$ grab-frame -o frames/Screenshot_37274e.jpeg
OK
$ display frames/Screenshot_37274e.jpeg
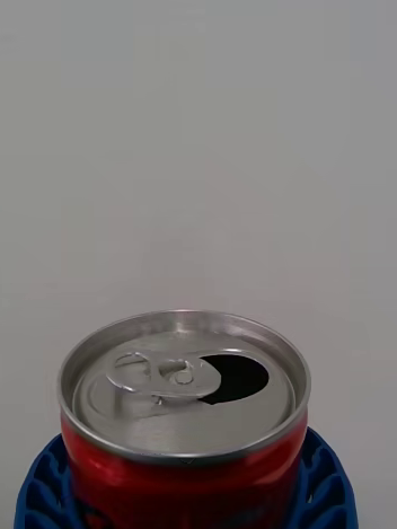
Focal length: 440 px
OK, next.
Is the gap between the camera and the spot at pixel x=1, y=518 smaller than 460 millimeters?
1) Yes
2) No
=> 1)
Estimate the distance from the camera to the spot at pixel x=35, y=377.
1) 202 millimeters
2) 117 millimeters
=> 1)
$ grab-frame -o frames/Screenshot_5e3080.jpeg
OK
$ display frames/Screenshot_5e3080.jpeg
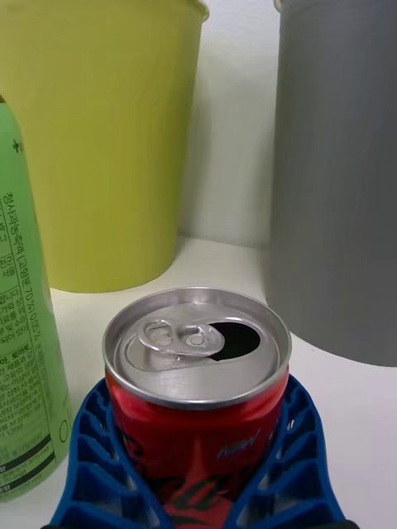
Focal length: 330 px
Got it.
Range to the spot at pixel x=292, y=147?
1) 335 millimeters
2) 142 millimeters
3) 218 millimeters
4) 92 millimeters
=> 3)
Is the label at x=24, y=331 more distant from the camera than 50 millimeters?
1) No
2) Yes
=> 2)
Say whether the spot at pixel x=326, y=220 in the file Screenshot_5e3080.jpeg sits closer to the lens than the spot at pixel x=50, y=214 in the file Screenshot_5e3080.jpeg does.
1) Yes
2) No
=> 1)
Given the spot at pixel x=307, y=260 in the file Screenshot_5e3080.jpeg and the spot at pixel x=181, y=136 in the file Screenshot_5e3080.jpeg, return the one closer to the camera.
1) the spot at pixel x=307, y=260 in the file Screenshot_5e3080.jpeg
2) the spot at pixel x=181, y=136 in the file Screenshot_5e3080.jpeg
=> 1)
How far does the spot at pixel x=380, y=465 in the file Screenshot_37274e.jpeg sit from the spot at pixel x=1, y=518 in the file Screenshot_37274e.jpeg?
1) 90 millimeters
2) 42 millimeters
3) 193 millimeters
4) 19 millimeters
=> 3)
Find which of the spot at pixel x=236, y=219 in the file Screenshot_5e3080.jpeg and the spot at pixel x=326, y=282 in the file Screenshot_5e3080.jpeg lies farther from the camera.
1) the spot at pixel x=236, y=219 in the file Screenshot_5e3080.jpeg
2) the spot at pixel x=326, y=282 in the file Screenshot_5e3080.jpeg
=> 1)
